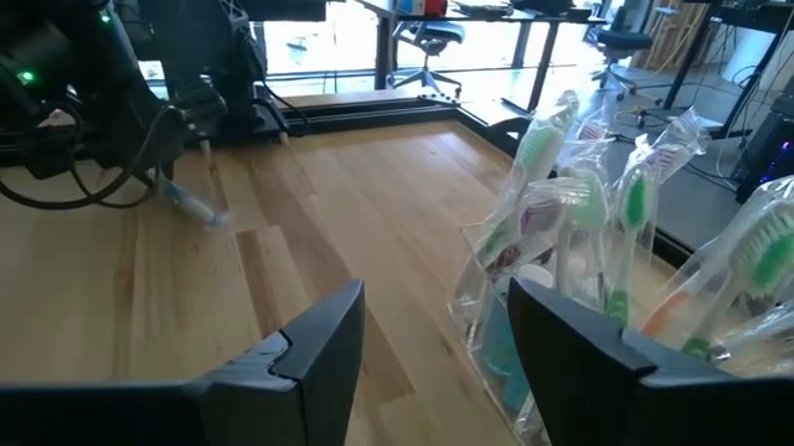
1. Given the gripper's current pointing direction, how far ahead of the fingertips is the green toothbrush seen at <638, 179>? Give it in centimetres.
9.3 centimetres
2. In the end effector frame, what up/down move lines me up with the green toothbrush seen at <638, 179>? Give it in centimetres.
up 0.7 centimetres
3. How far should you strafe to line up with the green toothbrush seen at <638, 179>? Give it in centimetres.
right 10.3 centimetres
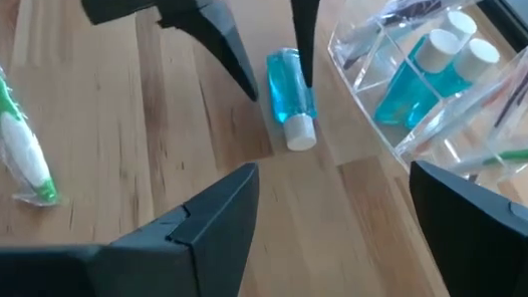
4. Given the gripper's current pointing direction, how far ahead of the fingertips is the toothbrush seen at <18, 138>? Give it in centimetres.
8.9 centimetres
5. How far should you strafe to line up with the toothbrush seen at <18, 138>? Give it in centimetres.
left 19.5 centimetres
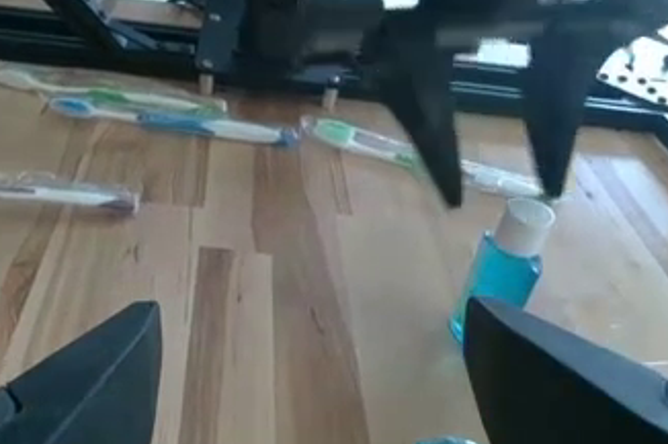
6. Given the gripper's current pointing direction, how far ahead of the fingertips is the small blue bottle seen at <505, 269>? Give it in centimetres.
20.4 centimetres
7. How far should you strafe to line up with the toothbrush seen at <222, 127>? Give it in centimetres.
left 4.1 centimetres
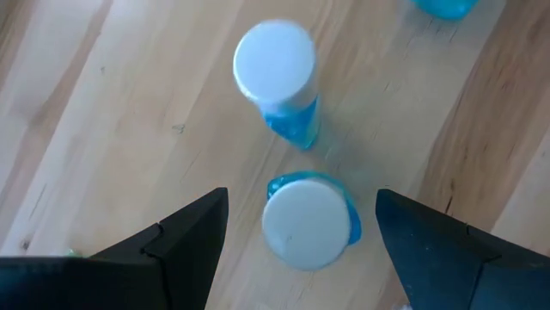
8. Given the gripper's current pointing direction, how far ahead of the fingertips is the blue bottle seen at <448, 13>? Give it in centimetres.
6.7 centimetres
9. How far should you strafe to line up with the blue bottle seen at <448, 13>? Give it in centimetres.
right 8.0 centimetres
